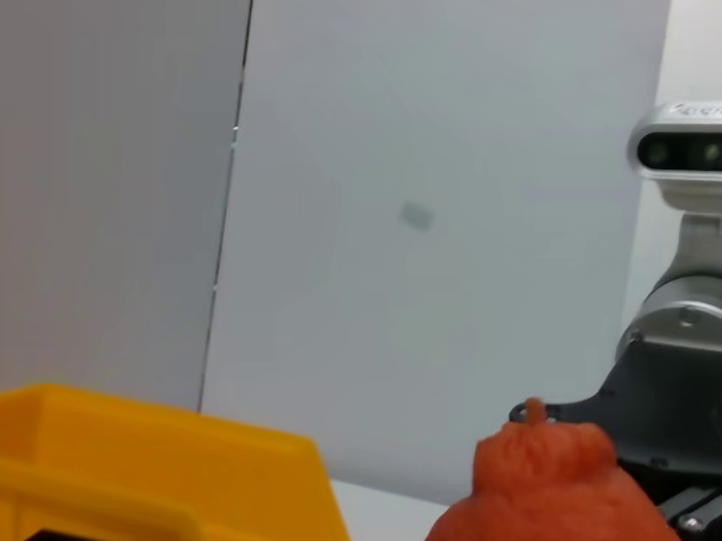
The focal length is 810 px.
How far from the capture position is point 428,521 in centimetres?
71.4

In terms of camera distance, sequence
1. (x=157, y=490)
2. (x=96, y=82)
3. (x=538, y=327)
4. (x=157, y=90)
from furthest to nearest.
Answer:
(x=538, y=327) > (x=157, y=90) > (x=96, y=82) > (x=157, y=490)

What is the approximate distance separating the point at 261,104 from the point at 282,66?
44mm

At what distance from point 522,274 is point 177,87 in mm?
360

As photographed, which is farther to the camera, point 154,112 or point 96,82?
point 154,112

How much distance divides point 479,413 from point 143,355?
321 mm

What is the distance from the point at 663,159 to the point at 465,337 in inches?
17.93

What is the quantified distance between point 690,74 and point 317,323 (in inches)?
17.68

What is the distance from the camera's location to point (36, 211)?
0.556 metres

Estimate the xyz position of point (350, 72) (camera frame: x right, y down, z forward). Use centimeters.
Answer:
(-1.0, -19.7, 81.0)

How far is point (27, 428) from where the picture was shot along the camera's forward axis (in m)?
0.492

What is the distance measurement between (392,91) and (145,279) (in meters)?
0.301

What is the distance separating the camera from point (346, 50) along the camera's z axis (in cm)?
81.0

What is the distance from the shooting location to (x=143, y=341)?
0.722m

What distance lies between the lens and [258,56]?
2.720ft

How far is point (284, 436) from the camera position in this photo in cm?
47.0

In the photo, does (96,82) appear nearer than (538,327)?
Yes

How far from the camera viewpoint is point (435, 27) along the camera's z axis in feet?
2.595

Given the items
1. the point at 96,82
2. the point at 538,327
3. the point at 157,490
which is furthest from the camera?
the point at 538,327

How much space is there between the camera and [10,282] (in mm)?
541

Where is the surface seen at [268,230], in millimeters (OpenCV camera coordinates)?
(-95, -41, 832)

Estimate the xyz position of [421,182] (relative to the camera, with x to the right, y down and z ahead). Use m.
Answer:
(0.060, -0.087, 0.797)
